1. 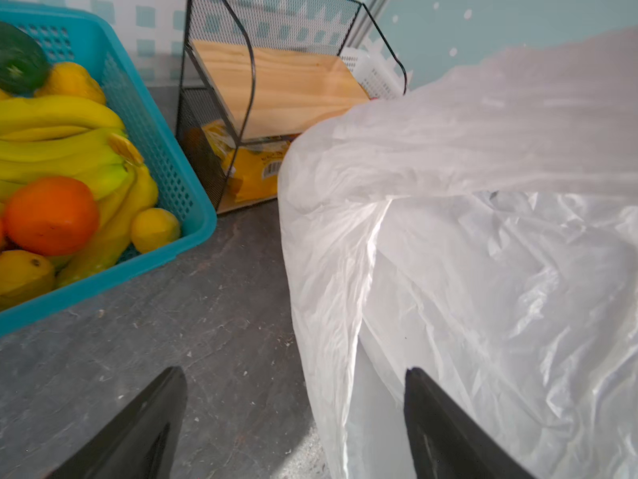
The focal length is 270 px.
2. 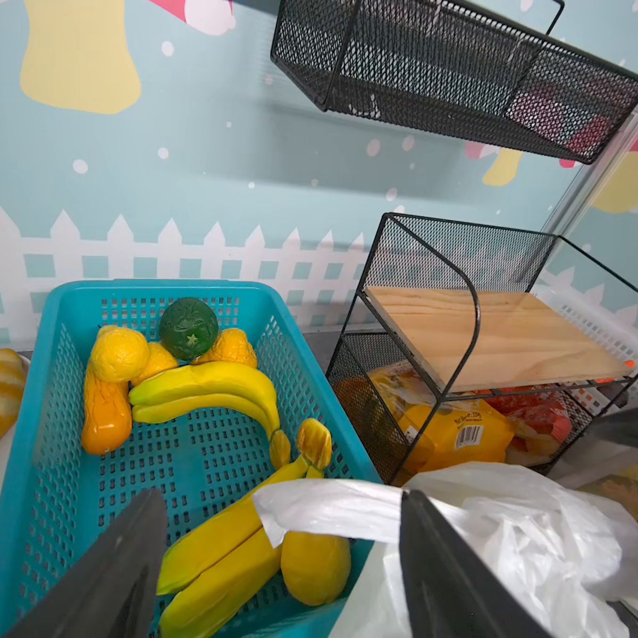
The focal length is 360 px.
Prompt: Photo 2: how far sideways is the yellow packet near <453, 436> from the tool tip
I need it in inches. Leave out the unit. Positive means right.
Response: +7.0

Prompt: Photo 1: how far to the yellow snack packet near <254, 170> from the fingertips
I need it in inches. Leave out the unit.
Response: 12.6

